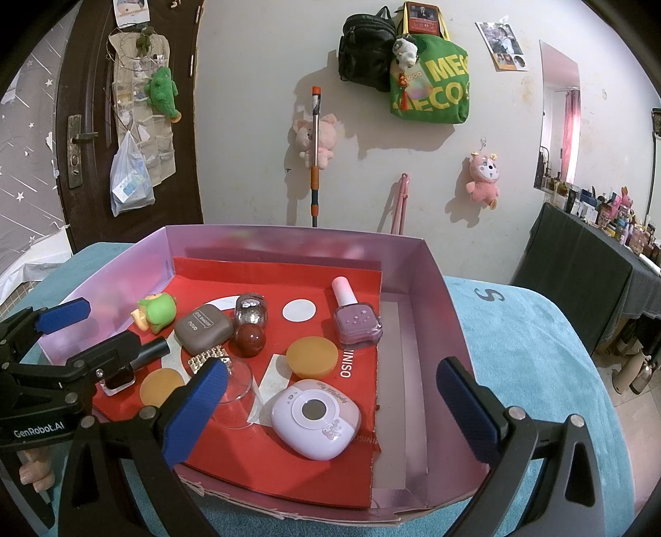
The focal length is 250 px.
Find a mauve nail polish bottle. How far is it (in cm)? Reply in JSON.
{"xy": [356, 321], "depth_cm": 20.1}
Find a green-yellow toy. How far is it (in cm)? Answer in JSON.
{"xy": [157, 310], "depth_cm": 19.3}
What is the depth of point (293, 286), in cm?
26.7
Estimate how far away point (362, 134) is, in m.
0.943
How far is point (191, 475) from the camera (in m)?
0.104
